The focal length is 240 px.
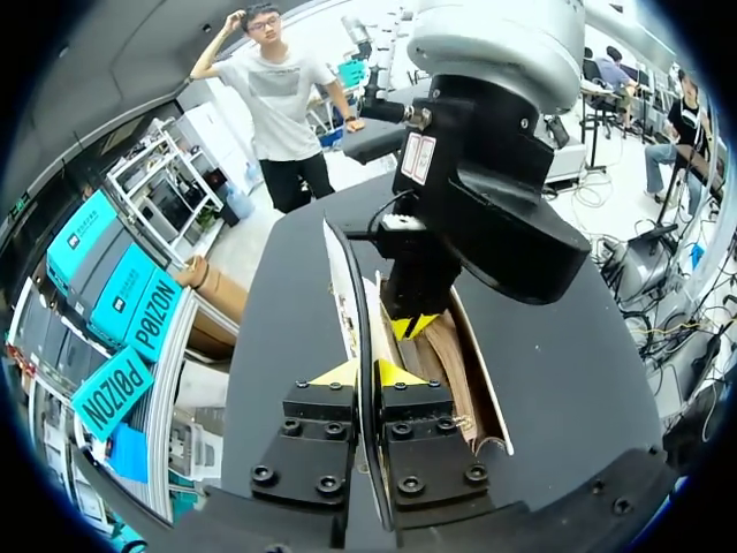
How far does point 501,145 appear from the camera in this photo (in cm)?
8.6

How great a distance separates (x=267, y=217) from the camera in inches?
116.47

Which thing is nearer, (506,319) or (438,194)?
(438,194)

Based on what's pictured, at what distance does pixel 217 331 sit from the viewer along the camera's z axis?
1.198m

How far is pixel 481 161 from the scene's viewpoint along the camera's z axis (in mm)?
90

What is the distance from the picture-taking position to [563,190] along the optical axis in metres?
1.321

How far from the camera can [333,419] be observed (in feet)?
0.246

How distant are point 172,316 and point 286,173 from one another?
1009mm

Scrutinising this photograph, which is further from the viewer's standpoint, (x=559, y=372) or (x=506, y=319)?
(x=506, y=319)

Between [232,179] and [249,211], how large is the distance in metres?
0.793

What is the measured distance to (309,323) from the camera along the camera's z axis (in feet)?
1.382

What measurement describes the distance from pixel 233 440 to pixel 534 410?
0.474m

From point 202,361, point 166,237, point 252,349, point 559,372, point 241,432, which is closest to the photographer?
point 559,372

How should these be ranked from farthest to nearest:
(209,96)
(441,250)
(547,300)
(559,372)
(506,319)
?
(209,96) > (506,319) > (559,372) > (441,250) > (547,300)

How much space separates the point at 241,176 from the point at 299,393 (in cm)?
459.0

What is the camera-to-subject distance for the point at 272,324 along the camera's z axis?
456mm

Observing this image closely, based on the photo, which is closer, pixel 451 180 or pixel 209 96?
pixel 451 180

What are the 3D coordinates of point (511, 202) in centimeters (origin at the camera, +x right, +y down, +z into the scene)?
(5.6, -2.8, 8.1)

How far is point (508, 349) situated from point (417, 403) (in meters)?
0.253

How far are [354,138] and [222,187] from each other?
325.5 centimetres

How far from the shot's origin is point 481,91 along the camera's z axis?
0.251ft

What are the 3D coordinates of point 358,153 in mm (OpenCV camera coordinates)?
(-41, -522, 970)

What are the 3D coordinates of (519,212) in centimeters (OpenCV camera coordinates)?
(5.4, -2.2, 7.3)
